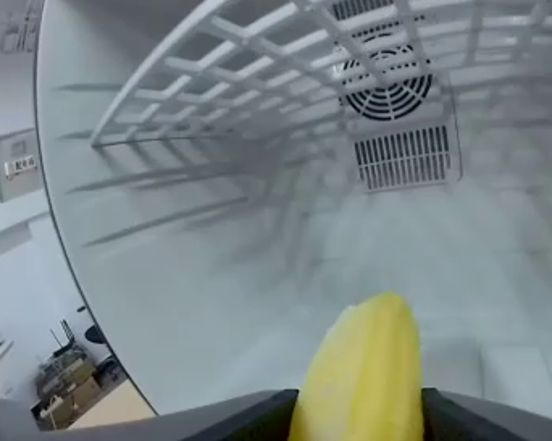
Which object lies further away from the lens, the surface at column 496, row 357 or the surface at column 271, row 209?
It's the surface at column 271, row 209.
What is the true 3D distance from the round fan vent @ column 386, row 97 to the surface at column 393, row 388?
Estimated: 22.0 cm.
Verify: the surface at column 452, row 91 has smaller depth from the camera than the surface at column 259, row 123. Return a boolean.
true
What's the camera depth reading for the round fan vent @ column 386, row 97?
Maybe 19.4 cm.
